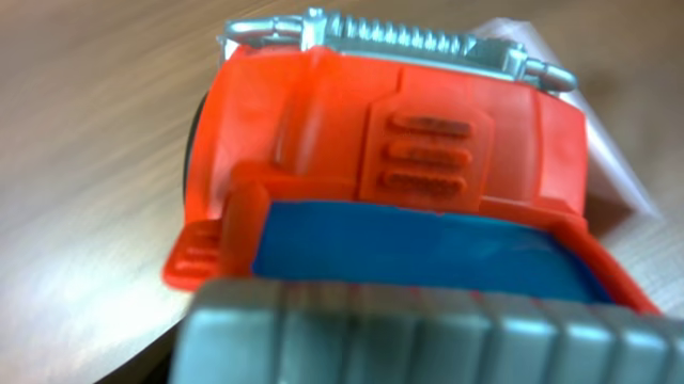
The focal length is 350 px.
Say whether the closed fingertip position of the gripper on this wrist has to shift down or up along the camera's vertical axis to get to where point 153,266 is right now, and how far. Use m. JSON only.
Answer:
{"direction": "down", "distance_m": 0.034}

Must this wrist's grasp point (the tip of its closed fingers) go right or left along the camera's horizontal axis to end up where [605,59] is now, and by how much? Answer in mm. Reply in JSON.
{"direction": "right", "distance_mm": 294}

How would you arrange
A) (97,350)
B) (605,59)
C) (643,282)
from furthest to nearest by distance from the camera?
1. (605,59)
2. (643,282)
3. (97,350)

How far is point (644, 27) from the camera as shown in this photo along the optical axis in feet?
1.28

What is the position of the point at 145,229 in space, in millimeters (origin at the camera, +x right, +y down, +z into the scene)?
(-185, 35, 324)

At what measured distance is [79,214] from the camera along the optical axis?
0.32 meters

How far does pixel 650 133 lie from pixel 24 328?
25.33 inches

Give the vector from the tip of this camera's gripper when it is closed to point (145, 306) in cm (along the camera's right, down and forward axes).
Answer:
(-17.8, 7.0, 21.8)

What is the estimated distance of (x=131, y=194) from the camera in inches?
12.97

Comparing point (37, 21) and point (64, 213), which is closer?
point (64, 213)

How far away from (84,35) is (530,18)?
18.86 inches

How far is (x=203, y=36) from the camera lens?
36.1 cm

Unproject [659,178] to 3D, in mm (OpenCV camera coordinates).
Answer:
(334, -15, 360)

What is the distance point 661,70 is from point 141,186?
565mm

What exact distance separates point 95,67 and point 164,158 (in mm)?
122

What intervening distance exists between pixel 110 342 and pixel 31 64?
0.29 m

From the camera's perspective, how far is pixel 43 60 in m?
0.35

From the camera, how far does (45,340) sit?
304 millimetres

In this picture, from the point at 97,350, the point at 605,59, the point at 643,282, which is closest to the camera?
the point at 97,350

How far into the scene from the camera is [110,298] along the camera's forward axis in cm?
31.3

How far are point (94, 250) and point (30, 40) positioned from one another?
229mm

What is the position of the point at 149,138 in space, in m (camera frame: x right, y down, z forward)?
(-0.190, -0.054, 0.339)

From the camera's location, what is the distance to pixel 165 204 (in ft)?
1.08

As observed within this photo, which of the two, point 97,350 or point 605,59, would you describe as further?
point 605,59

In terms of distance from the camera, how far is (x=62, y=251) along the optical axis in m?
0.32

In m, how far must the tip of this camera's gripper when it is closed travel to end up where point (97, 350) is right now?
0.32

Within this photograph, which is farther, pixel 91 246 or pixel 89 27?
pixel 89 27
